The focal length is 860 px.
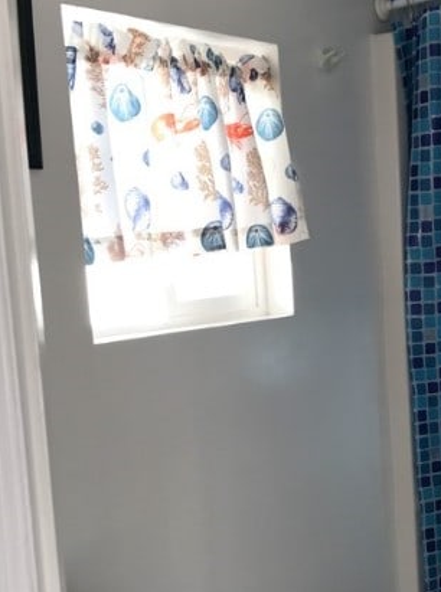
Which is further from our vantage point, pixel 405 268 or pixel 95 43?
pixel 405 268

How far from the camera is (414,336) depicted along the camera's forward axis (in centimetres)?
244

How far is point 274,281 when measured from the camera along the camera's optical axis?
88.5 inches

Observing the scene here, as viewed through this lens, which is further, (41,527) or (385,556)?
(385,556)

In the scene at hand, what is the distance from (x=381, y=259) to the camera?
251 cm

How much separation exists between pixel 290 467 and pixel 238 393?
0.28 metres

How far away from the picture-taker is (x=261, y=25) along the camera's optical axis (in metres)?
2.17

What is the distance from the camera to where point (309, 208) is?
89.6 inches

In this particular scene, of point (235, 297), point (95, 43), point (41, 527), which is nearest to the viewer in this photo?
point (41, 527)

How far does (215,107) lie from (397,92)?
28.2 inches

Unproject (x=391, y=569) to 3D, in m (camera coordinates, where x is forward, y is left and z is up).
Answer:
(2.51, -0.52, -0.83)

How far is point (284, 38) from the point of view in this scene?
2.24 metres

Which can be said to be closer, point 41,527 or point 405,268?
point 41,527

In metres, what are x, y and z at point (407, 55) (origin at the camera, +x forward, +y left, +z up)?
(2.48, -0.53, 0.68)

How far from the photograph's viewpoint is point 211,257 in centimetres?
216

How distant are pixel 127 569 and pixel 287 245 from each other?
89 centimetres

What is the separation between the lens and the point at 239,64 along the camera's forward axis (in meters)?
2.10

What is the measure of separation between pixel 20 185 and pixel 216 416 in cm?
146

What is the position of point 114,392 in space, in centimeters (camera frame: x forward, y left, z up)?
(181, 22, -20)

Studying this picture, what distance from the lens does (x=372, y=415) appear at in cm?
247

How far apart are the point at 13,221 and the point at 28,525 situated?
21cm

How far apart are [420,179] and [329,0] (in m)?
0.54

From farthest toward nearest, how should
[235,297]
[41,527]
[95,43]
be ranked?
[235,297] → [95,43] → [41,527]
